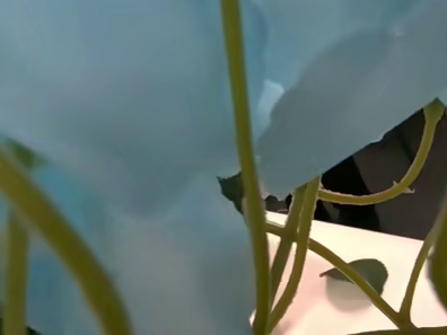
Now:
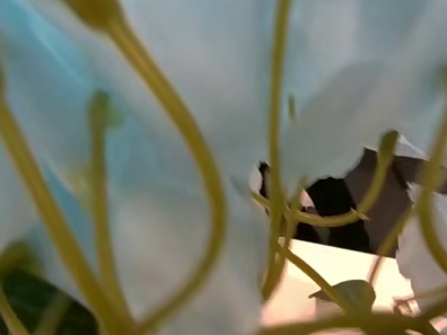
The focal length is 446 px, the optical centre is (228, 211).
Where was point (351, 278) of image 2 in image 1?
[363, 257]
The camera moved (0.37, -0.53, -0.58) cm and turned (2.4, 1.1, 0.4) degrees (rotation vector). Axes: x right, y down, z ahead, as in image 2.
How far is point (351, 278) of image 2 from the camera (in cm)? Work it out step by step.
Same point in image 1: (363, 257)
Lens distortion: small
Corrected for the turn = (363, 257) rotated by (-2.4, -1.1, -0.4) degrees = (355, 275)
Shift in x = 355 - 351 = 4 px, too small to triangulate
Depth ~ 63.6 cm
